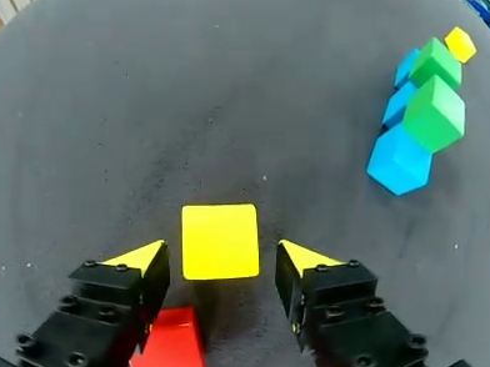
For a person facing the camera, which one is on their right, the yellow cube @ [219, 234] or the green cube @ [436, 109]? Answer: The yellow cube
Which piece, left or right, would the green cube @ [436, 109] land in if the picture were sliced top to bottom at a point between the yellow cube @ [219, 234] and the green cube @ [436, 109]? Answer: Right
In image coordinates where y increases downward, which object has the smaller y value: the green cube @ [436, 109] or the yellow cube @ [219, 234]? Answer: The green cube
